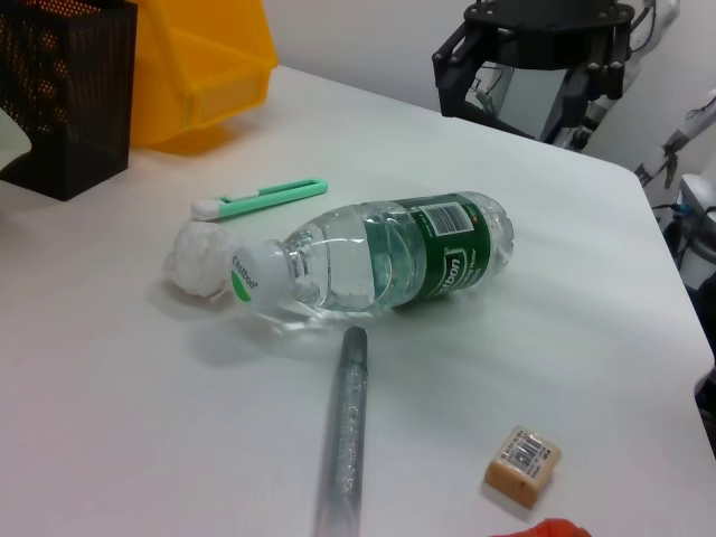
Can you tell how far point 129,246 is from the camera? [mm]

388 millimetres

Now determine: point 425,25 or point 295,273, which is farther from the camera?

Point 425,25

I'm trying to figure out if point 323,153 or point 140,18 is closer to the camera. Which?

Point 140,18

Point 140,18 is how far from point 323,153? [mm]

192 millimetres

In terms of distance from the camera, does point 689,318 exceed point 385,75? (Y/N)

N

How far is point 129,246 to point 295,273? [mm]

114 millimetres

